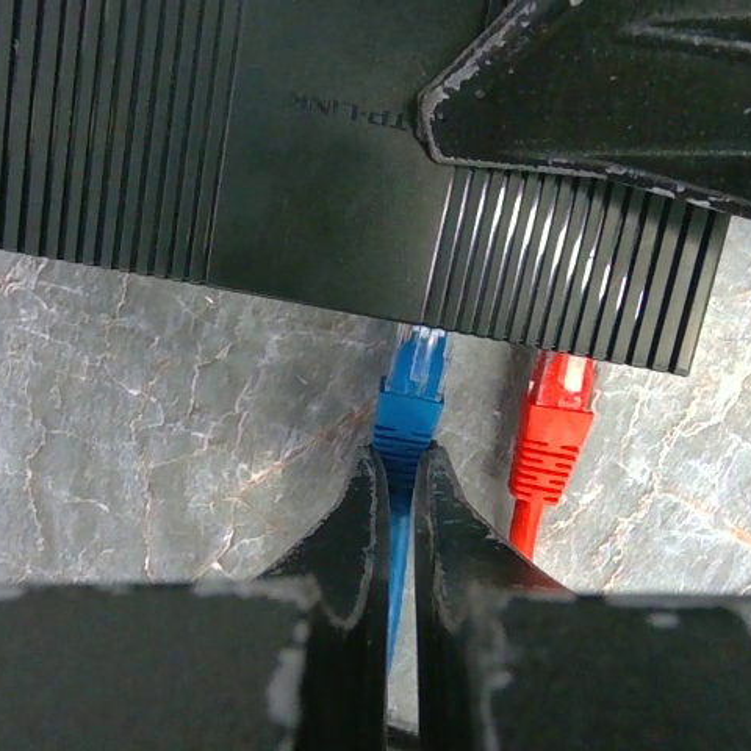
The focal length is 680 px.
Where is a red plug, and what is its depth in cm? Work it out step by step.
Pixel: (554, 413)
Endpoints: (517, 446), (574, 463)
Size in pixels = sqrt((574 - 517)^2 + (463 - 446)^2) = 59 px
Actual size ≈ 1.3 cm
Depth = focal length * actual size / size in pixels = 680 * 1.3 / 59 = 15.0 cm
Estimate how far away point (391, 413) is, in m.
0.138
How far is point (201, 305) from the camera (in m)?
0.144
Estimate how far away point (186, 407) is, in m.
0.148
